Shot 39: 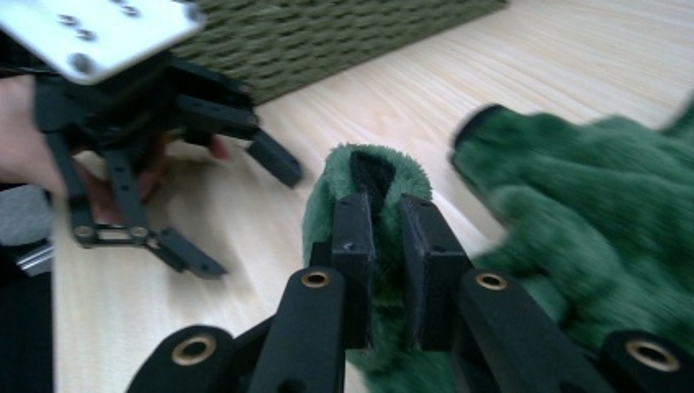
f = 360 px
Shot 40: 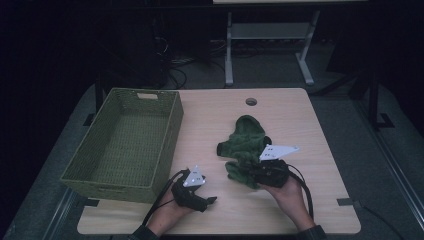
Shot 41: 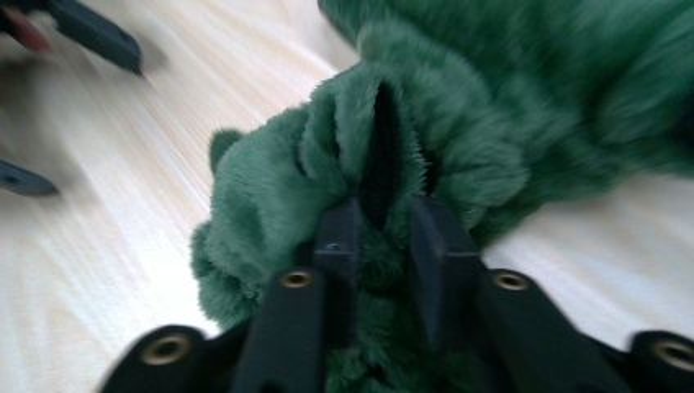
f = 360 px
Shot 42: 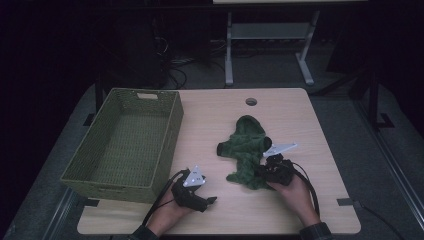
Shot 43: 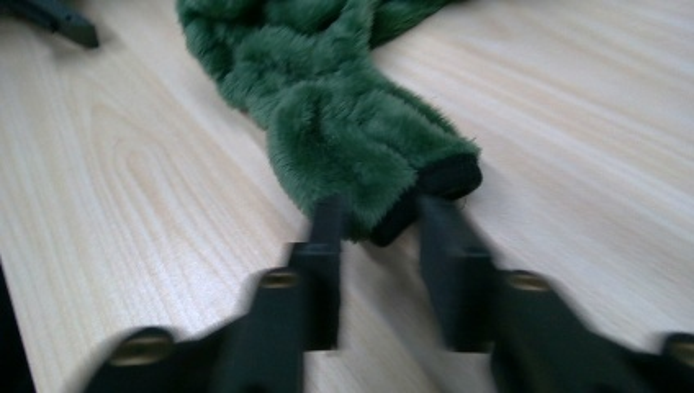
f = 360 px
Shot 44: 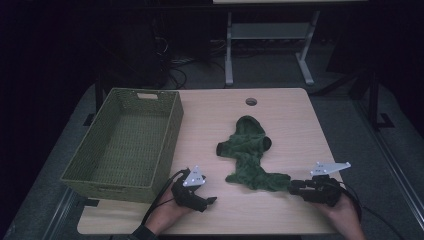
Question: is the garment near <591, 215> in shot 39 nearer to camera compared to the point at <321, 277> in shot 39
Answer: no

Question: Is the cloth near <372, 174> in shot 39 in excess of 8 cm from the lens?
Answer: yes

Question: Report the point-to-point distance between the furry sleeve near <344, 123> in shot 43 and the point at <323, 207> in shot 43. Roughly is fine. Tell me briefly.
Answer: I'd say 5 cm.

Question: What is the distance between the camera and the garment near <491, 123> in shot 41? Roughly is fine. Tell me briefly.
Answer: It's 11 cm away.

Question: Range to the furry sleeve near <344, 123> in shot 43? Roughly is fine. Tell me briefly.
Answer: The furry sleeve near <344, 123> in shot 43 sits about 13 cm away.

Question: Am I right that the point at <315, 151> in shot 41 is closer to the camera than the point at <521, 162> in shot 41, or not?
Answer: yes

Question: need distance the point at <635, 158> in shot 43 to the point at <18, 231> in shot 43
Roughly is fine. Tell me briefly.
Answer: Around 26 cm.

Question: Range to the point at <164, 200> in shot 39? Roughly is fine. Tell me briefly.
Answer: The depth is 25 cm.

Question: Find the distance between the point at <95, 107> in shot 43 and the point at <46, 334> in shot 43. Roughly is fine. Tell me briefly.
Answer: Roughly 12 cm.

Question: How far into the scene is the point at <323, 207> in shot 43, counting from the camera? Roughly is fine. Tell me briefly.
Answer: I'd say 9 cm.

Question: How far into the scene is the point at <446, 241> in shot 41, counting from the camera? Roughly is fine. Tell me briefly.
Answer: It's roughly 7 cm from the lens.

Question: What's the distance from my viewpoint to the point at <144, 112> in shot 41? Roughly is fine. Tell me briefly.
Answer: It's 18 cm away.

